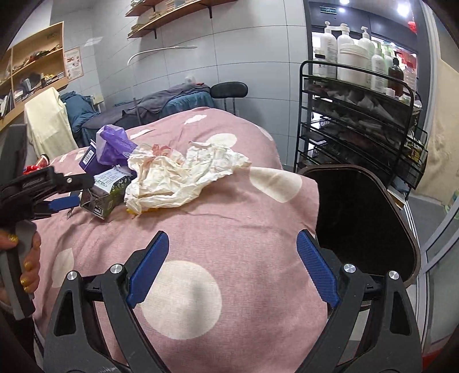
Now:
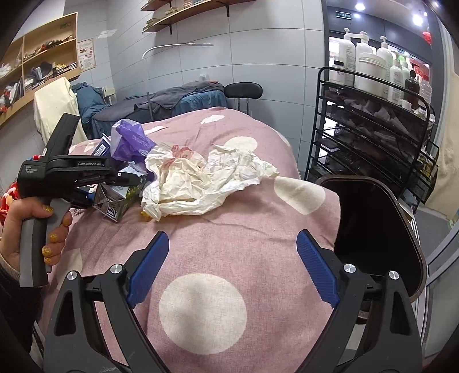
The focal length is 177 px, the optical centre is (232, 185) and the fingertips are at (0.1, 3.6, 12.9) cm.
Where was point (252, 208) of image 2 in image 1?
[228, 198]
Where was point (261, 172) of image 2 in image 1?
[233, 162]
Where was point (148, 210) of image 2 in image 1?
[129, 204]
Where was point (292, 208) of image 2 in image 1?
[268, 197]
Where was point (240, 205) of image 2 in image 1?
[216, 196]
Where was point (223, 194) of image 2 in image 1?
[199, 186]
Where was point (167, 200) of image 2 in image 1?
[147, 194]
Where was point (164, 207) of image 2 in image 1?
[144, 201]
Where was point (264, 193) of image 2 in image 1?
[239, 183]
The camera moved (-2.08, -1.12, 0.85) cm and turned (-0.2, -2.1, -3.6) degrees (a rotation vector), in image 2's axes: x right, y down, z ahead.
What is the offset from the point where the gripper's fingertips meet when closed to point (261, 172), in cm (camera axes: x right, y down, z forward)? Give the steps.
Same point in image 1: (233, 162)
Lens distortion: small
With the camera's turn undone = (233, 162) rotated by (0.2, 2.1, 3.6) degrees = (241, 162)
Parallax in x = 241 - 261 = -20 px
Pixels from centre = 241 - 232 = 9 px
Depth = (focal length * move right - pixels from centre * move ahead) / parallax = (177 * (-2.08) - 9 * 0.85) / (-20) = (-368.16 - 7.65) / (-20) = -375.81 / (-20) = 18.8 cm
Right of the camera = (x - centre x) * depth / focal length = (261 - 232) * 18.8 / 177 = 3.1 cm
Down from the camera = (y - centre y) * depth / focal length = (172 - 185) * 18.8 / 177 = -1.4 cm
From the fingertips = (right, down, depth) - fingertips = (3.1, -1.4, 18.8) - (0.1, 3.6, 12.9) = (3.0, -5.0, 5.9) cm
If I closed now, would that point be between the fingertips? no
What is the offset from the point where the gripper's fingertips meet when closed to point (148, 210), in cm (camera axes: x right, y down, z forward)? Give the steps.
Same point in image 1: (129, 204)
Lens distortion: large, but it has little effect on this depth
With the camera's turn undone = (129, 204) rotated by (0.2, 2.1, 3.6) degrees = (137, 197)
Parallax in y = 197 - 210 = -13 px
Pixels from centre = 197 - 185 = 12 px
Depth = (focal length * move down - pixels from centre * move ahead) / parallax = (177 * (-1.12) - 12 * 0.85) / (-13) = (-198.24 - 10.2) / (-13) = -208.44 / (-13) = 16.0 cm
Right of the camera ≈ -8.4 cm
Down from the camera ≈ 2.5 cm
From the fingertips = (right, down, depth) - fingertips = (-8.4, 2.5, 16.0) - (0.1, 3.6, 12.9) = (-8.5, -1.1, 3.1) cm
If I closed now, would that point be between the fingertips? no
